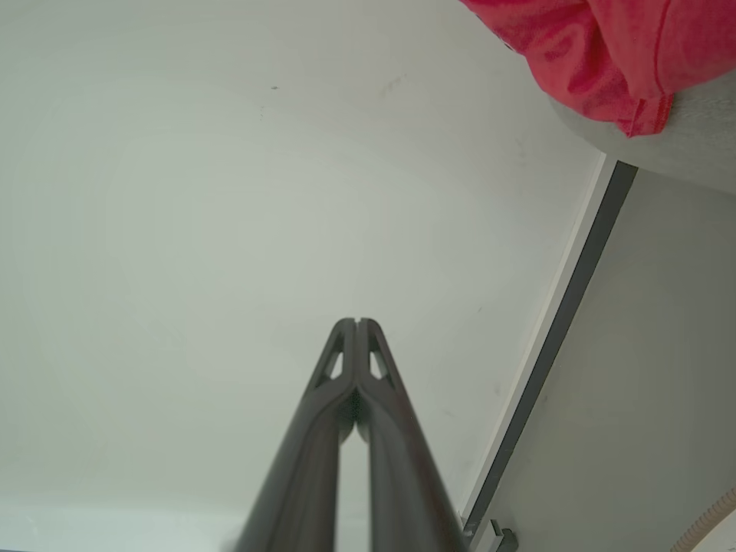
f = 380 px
the camera and the surface at (515, 435) less than 78 in apart?
A: No
B: Yes
B
Figure out whether the surface at (480, 110) or the surface at (548, 60) is nearer the camera.
A: the surface at (548, 60)
B: the surface at (480, 110)
A
I want to know how far the surface at (408, 359) is from the camera.
A: 29.8 in
B: 65.4 in
C: 44.2 in
D: 20.1 in
A
Give me the depth of the surface at (554, 194).
A: 25.1 in
B: 41.2 in
A
How far from the camera would you say the surface at (603, 464) is?
A: 73.4 in
B: 14.2 in
C: 24.6 in
D: 42.5 in
C
Estimate how far from the lens the surface at (218, 168) is.
A: 10.8 in
B: 5.1 in
C: 22.8 in
D: 48.0 in
C
How much distance lies between the surface at (548, 60) and the surface at (408, 359), point to point?
A: 11.1 in
B: 103.0 in
C: 23.3 in
D: 49.0 in
C
